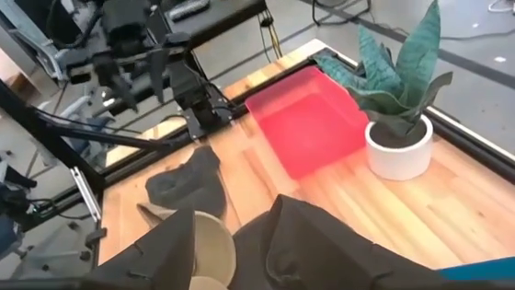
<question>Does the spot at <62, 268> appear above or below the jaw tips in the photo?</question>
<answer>Below.</answer>
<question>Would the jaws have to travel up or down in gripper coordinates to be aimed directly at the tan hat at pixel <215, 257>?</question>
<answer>Down.</answer>
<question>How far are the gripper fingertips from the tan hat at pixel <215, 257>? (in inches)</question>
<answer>~16.9 in.</answer>
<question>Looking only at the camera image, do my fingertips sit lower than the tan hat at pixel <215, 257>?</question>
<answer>No.</answer>
